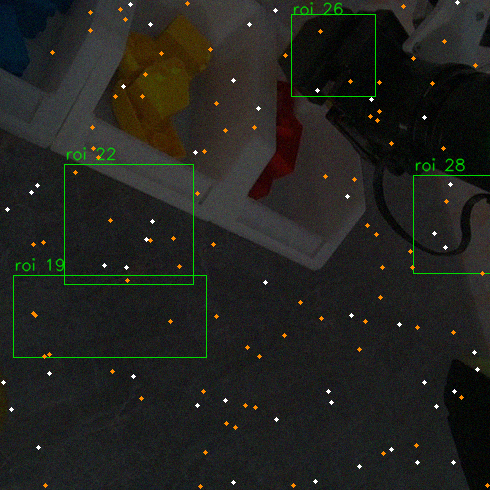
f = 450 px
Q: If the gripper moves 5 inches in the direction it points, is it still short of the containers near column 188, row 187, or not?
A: yes
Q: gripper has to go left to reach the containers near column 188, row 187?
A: yes
